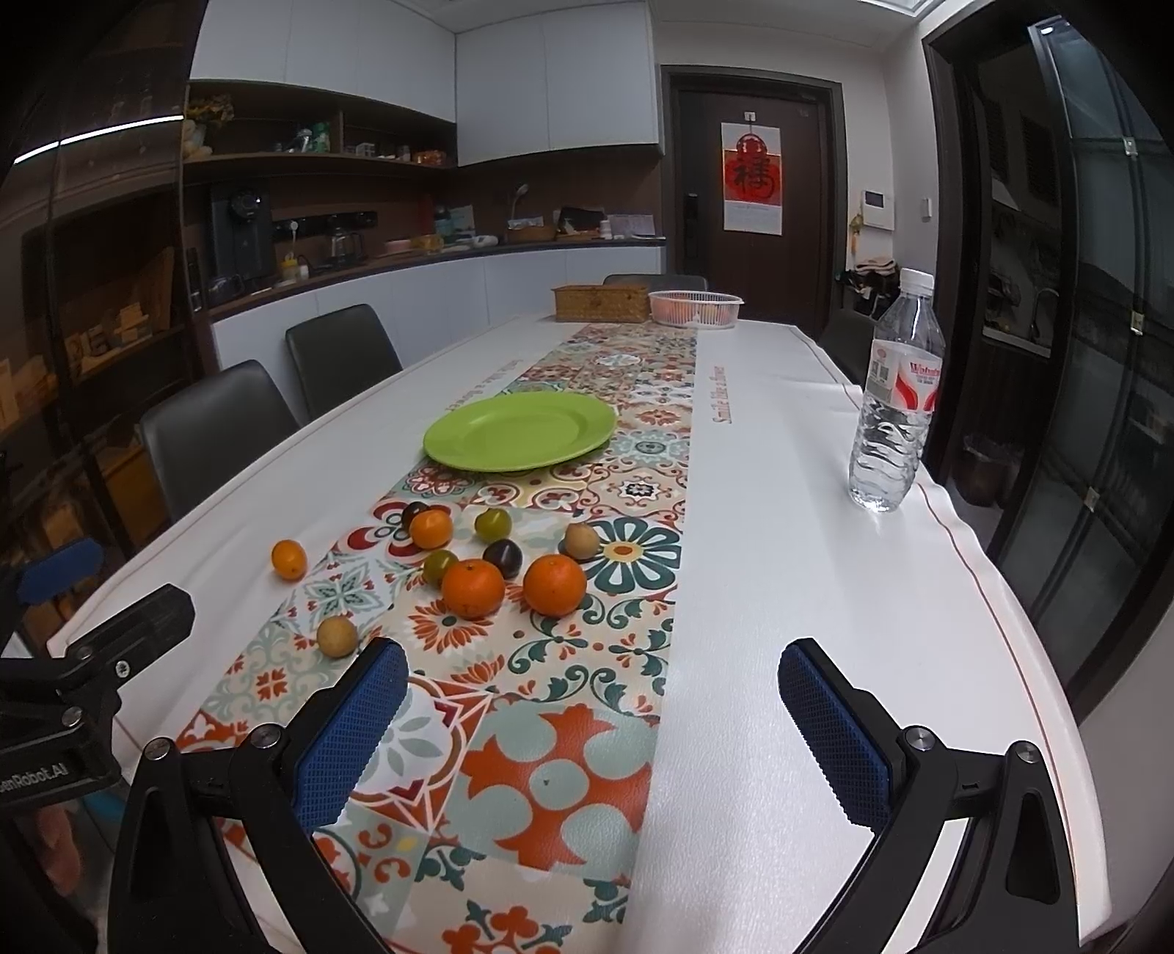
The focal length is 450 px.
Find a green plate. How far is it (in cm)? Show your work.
Location: (527, 428)
Edges: (423, 445), (616, 417)
Size in the image = sqrt((616 - 423)^2 + (445 - 417)^2) = 195 px
True size ≈ 21.8 cm
Depth = focal length * true size / size in the image = 450 * 21.8 / 195 = 50.3 cm
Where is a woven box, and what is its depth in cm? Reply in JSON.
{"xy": [577, 303], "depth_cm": 116.6}
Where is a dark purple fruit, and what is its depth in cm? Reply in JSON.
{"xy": [503, 555], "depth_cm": 30.6}
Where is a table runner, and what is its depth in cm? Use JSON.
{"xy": [491, 820], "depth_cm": 16.8}
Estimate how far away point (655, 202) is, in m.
1.938
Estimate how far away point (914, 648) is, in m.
0.234
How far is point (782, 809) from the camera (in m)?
0.165
